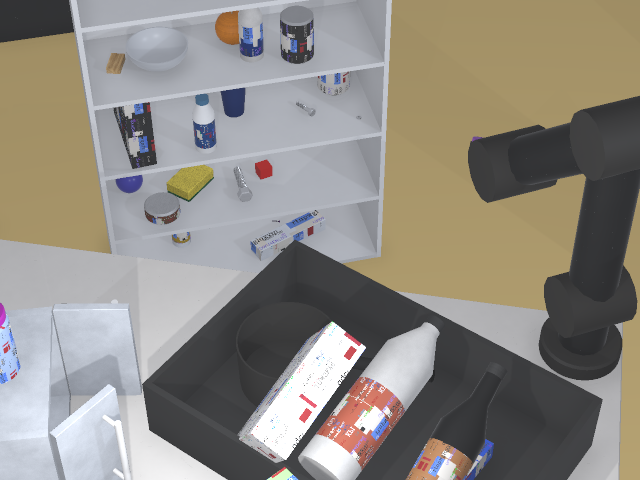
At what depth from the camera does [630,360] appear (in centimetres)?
310.4

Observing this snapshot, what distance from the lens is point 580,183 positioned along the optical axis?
3546mm

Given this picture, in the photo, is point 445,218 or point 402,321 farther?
point 445,218

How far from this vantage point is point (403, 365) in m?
1.99

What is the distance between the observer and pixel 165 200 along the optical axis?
3.14 metres

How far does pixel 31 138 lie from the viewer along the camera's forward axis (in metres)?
3.69

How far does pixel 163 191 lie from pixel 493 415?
4.311 feet

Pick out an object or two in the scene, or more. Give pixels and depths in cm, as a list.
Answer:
- bottle [373, 405]: 195.4 cm

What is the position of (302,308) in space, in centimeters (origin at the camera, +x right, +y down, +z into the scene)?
(-3.0, 11.6, 221.2)

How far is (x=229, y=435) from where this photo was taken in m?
1.99

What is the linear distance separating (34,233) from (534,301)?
1.30 metres

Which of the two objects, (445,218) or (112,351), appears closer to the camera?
(112,351)

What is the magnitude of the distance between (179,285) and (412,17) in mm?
1967

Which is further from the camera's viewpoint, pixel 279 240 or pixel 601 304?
pixel 279 240

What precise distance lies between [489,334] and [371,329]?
20.7 cm

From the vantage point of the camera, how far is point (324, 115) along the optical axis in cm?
309.8

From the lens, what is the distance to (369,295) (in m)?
2.23

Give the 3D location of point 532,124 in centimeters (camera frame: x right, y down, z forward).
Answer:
(60.5, -32.9, 372.3)
